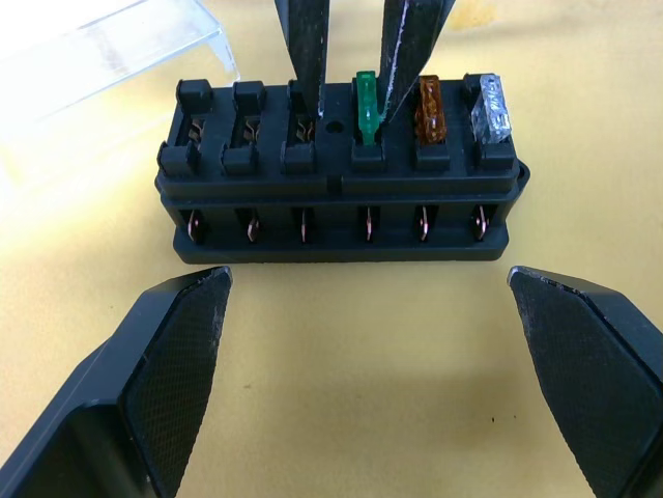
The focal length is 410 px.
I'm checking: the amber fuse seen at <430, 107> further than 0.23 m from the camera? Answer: Nope.
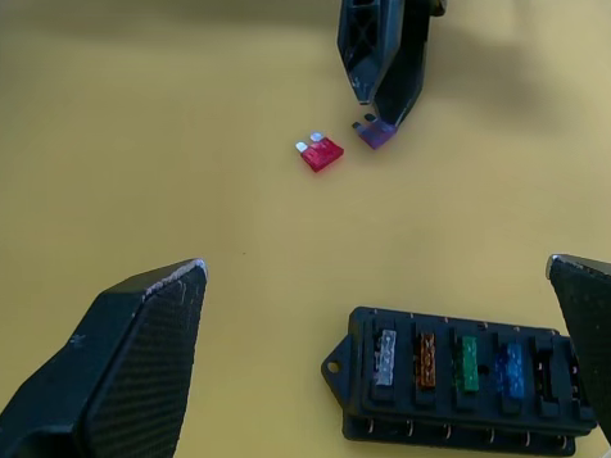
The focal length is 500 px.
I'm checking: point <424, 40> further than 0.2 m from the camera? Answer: Yep.
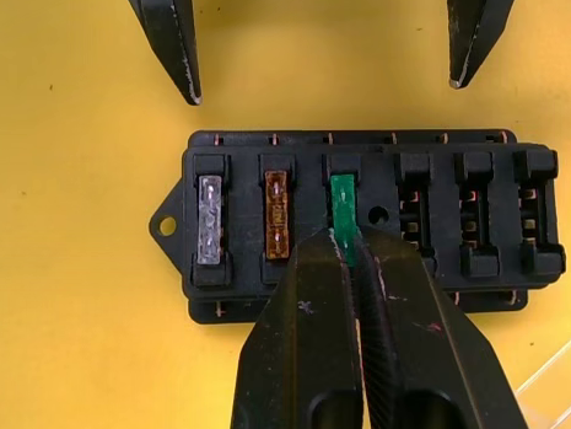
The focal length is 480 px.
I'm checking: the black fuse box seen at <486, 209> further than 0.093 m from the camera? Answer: Yep.
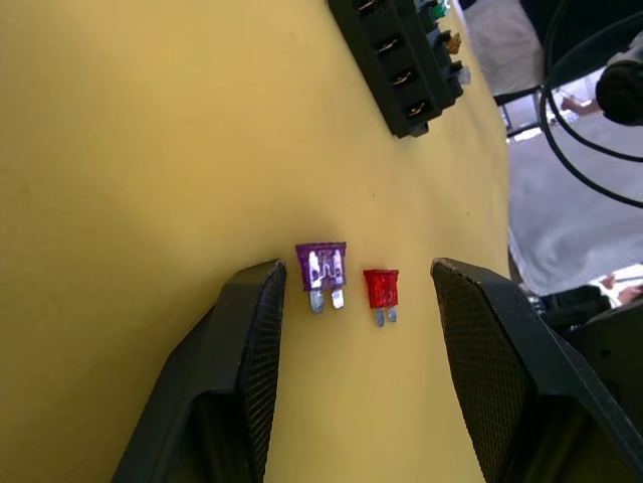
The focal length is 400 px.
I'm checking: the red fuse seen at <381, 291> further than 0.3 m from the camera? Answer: Nope.
